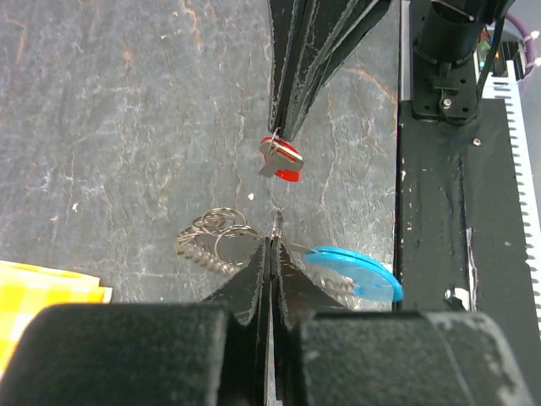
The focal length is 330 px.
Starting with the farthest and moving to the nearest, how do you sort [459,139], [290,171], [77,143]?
[77,143]
[459,139]
[290,171]

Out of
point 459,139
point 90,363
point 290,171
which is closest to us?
point 90,363

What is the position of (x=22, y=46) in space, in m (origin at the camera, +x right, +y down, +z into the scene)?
(-0.377, -0.233, 0.489)

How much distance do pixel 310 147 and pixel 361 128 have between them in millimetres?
62

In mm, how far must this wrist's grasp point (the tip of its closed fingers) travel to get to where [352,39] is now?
102

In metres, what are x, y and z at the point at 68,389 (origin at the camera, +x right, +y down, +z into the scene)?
(-0.018, 0.016, 0.029)

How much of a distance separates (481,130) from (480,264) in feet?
0.489

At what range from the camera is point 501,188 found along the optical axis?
12.95 inches

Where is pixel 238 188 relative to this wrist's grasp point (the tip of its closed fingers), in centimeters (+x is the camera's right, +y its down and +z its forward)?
(-3.8, -3.6, 21.3)

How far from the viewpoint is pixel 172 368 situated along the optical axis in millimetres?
30

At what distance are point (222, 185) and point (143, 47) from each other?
0.841 feet

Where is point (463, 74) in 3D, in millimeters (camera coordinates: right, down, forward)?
(217, -149, 378)

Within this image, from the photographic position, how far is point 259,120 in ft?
1.292

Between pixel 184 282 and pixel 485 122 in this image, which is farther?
pixel 485 122

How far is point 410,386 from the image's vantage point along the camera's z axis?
1.14 inches

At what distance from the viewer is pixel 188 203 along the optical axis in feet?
1.183

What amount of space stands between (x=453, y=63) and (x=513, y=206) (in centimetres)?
17.6

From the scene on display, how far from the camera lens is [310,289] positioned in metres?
0.090

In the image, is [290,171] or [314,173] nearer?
[290,171]

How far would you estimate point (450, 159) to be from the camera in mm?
348

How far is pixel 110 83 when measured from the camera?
1.451ft

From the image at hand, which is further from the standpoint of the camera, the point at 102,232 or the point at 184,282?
the point at 102,232

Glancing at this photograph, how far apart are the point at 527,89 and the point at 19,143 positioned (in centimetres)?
61.6

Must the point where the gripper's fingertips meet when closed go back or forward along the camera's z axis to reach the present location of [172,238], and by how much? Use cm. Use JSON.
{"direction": "forward", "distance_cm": 19.8}

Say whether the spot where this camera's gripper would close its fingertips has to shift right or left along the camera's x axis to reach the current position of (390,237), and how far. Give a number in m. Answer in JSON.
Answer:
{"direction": "right", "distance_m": 0.115}

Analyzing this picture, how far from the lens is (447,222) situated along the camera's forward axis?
0.323 metres
